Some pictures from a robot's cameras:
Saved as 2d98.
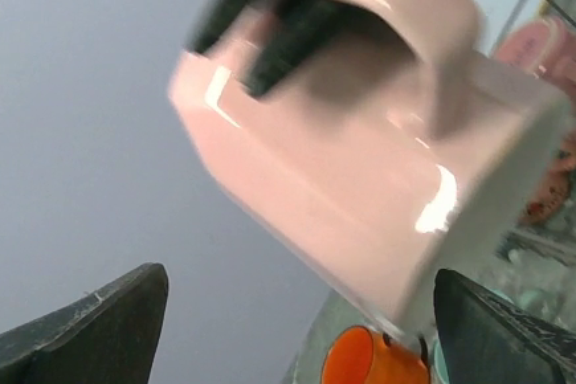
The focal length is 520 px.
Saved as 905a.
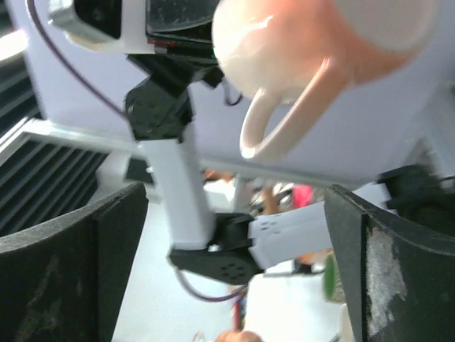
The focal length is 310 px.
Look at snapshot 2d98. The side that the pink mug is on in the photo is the right.
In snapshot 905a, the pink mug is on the right.
